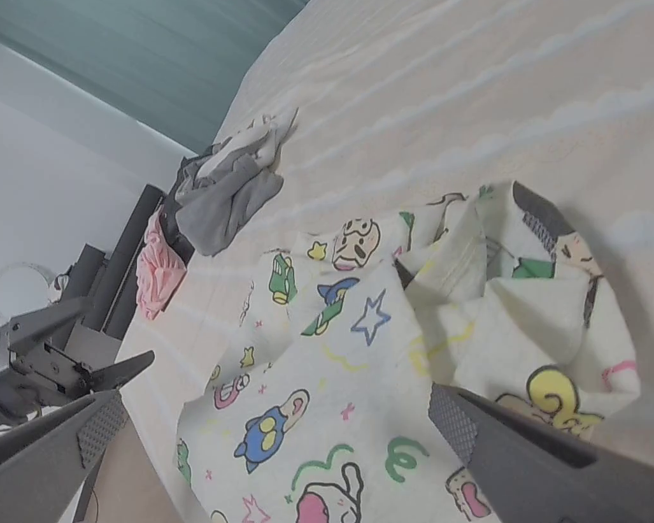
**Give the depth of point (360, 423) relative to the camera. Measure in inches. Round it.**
5 inches

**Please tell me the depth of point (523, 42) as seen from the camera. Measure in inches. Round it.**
8 inches

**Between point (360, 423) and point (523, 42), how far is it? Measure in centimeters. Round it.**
29 centimeters

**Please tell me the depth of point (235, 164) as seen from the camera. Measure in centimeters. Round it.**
50 centimeters

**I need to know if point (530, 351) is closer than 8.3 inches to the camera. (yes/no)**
Yes

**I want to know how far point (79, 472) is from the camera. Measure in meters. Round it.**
0.06 meters

